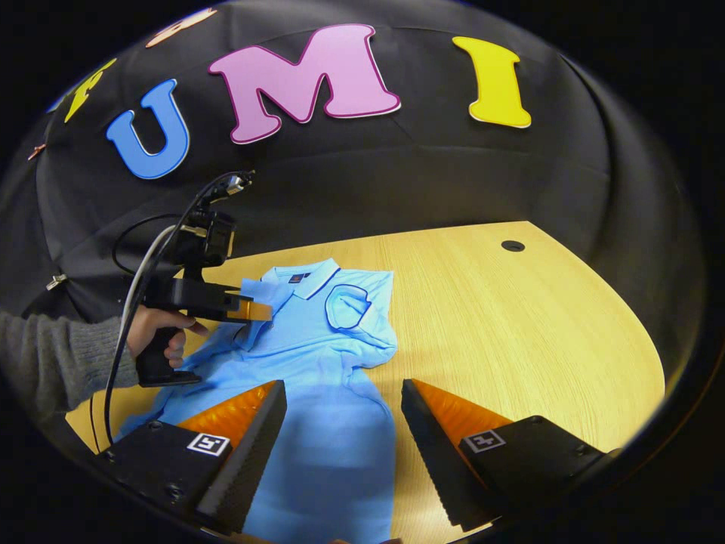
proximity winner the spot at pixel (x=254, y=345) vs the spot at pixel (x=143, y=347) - the spot at pixel (x=143, y=347)
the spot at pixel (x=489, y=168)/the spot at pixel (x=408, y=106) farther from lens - the spot at pixel (x=489, y=168)
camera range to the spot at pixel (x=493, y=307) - 11 inches
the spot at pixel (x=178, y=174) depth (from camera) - 16 inches
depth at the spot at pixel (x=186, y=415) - 7 inches
